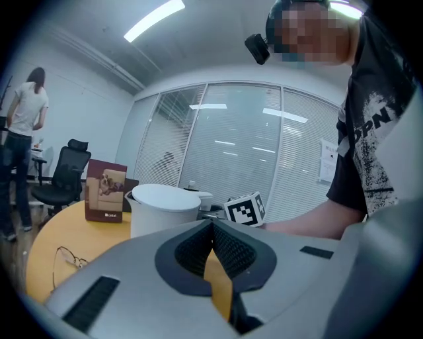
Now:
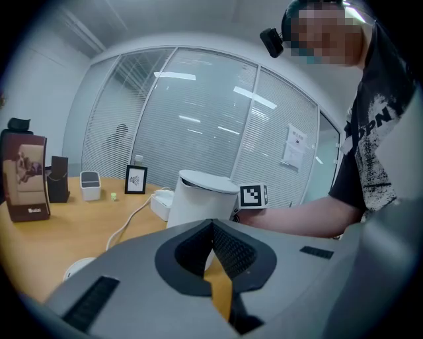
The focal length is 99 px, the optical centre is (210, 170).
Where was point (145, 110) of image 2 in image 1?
[189, 139]
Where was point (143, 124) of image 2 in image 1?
[189, 151]
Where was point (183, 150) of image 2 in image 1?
[224, 172]
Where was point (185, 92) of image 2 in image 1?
[220, 121]
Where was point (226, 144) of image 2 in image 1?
[262, 163]
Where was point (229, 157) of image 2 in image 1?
[266, 176]
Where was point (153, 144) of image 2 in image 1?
[198, 167]
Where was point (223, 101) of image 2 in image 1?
[254, 124]
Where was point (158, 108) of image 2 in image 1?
[200, 137]
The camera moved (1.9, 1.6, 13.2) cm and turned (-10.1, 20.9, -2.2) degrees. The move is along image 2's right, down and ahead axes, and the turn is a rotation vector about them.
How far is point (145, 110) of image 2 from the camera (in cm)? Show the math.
Match in image 1: (189, 139)
Lens distortion: too large to triangulate
Depth by eye ≈ 86.3 cm
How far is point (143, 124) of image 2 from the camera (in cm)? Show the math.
Match in image 1: (189, 151)
Lens distortion: too large to triangulate
Depth by eye ≈ 88.1 cm
